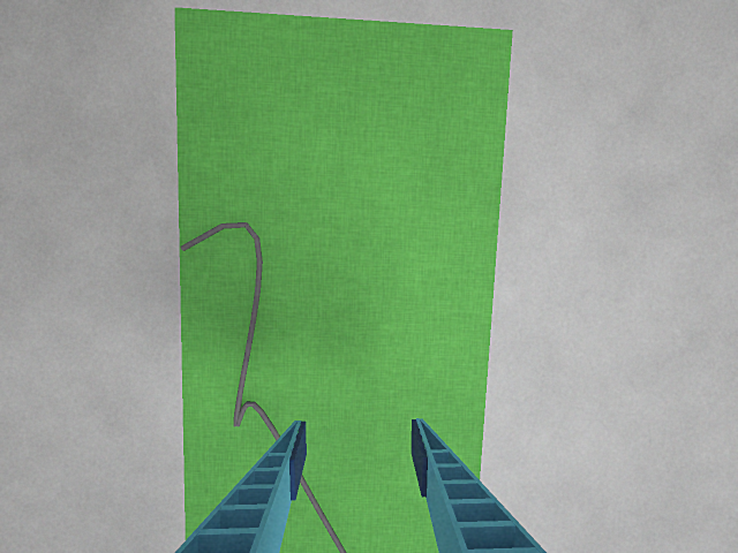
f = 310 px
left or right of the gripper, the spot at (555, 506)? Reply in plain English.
Measured against the claw, the spot at (555, 506) lies right.

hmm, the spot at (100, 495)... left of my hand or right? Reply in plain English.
Compared with the jaws, the spot at (100, 495) is off to the left.

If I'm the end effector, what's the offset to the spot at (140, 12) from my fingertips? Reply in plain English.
To bring the fingertips to the spot at (140, 12), the gripper must move 130 millimeters left, 228 millimeters up and 71 millimeters forward.

